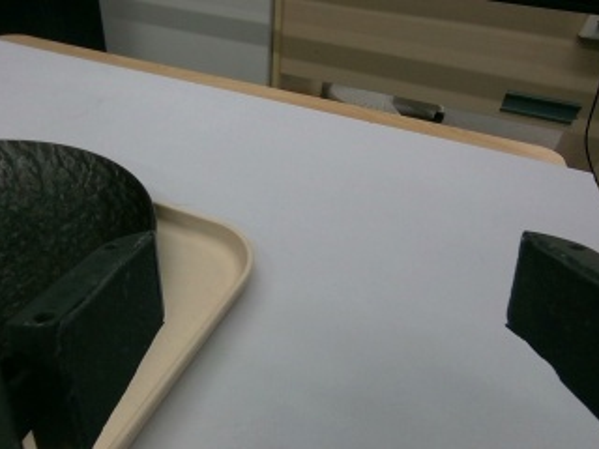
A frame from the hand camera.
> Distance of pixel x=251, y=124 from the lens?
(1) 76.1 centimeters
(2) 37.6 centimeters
2
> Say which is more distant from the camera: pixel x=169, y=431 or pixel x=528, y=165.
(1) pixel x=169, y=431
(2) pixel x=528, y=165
2
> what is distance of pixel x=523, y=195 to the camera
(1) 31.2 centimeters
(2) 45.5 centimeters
1
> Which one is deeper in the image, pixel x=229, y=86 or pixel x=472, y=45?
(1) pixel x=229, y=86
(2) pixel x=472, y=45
2
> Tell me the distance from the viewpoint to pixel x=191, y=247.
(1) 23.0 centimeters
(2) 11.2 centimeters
1
